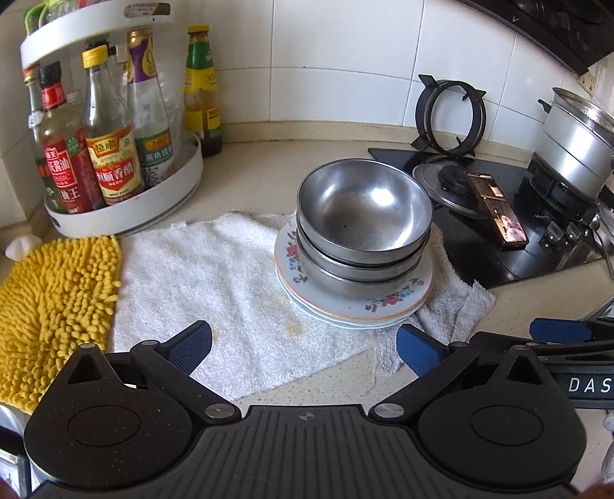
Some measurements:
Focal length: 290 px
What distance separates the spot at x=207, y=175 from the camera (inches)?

18.7

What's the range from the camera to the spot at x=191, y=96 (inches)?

16.9

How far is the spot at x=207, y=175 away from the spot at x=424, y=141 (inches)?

19.6

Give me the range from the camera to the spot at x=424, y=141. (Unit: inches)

24.2

